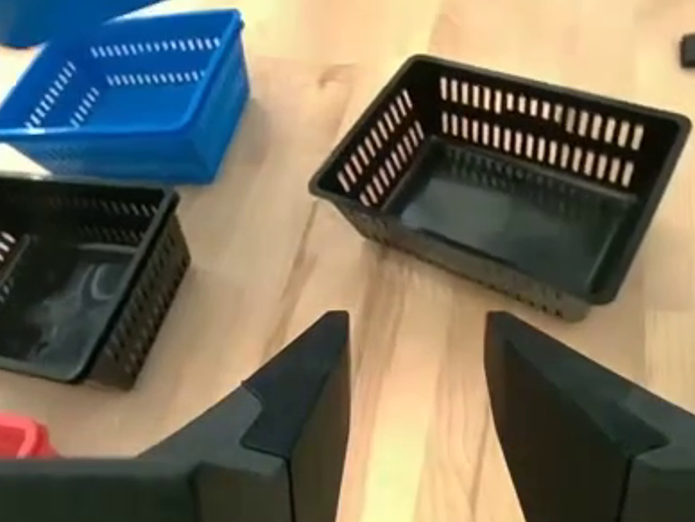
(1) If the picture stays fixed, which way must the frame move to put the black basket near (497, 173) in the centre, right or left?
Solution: right
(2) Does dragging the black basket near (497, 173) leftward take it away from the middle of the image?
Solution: no
